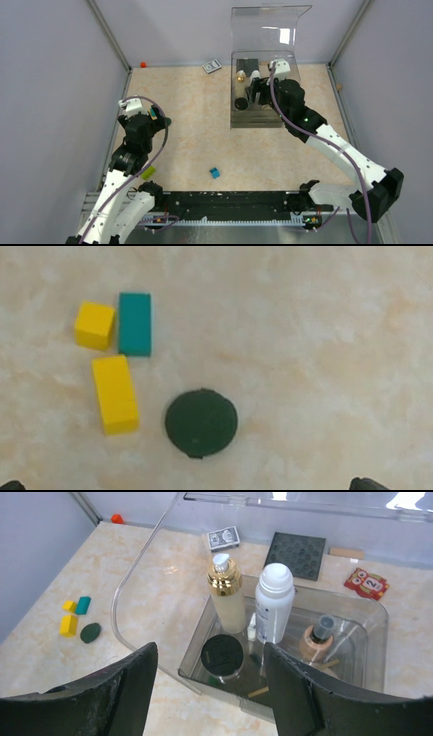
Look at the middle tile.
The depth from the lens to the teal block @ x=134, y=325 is 419mm.
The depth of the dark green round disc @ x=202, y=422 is 398mm.
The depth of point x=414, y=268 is 498mm.
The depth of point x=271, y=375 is 431mm.
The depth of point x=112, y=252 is 462mm.
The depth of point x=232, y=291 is 461mm.
